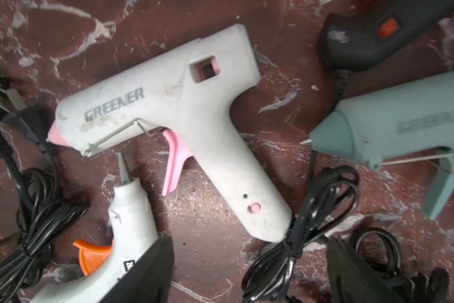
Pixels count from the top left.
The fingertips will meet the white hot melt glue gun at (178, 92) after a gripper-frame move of 4.5 cm left, 4.3 cm up and 6.9 cm forward.
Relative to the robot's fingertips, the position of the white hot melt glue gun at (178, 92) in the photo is higher.
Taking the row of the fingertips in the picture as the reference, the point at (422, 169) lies above it.
